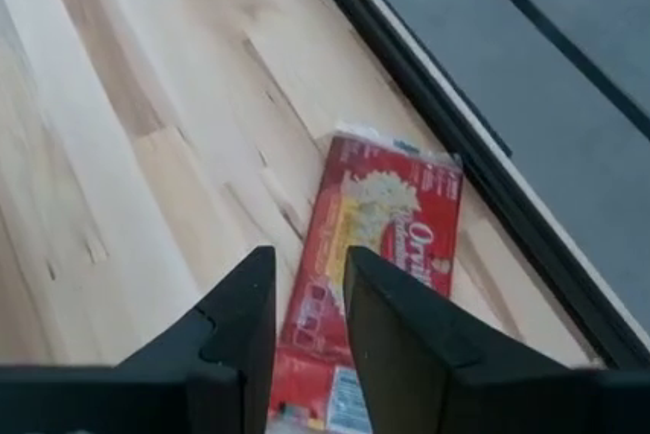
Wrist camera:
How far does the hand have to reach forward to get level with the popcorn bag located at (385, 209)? The along-axis distance from the fingertips to the popcorn bag located at (385, 209) works out to 9.3 inches.
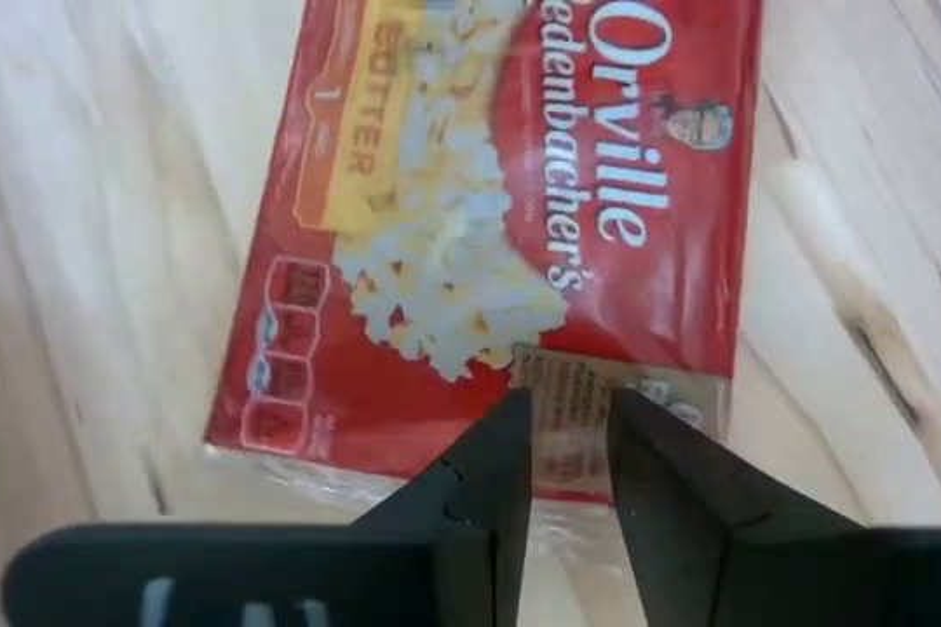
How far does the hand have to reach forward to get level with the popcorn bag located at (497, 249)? The along-axis distance from the fingertips to the popcorn bag located at (497, 249) works out to 0.5 inches.
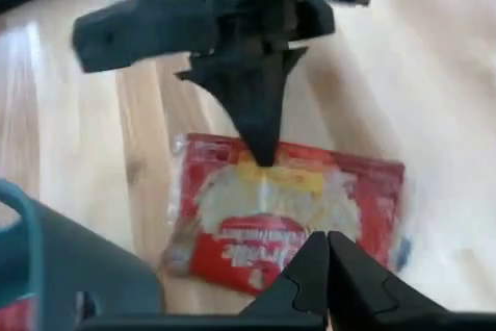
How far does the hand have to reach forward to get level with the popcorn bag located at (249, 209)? The along-axis distance from the fingertips to the popcorn bag located at (249, 209) works out to 4.5 inches.
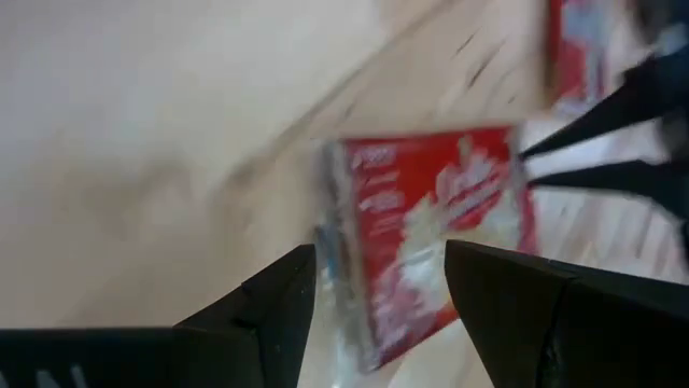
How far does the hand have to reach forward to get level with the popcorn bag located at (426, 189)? The along-axis distance from the fingertips to the popcorn bag located at (426, 189) works out to 3.0 inches.
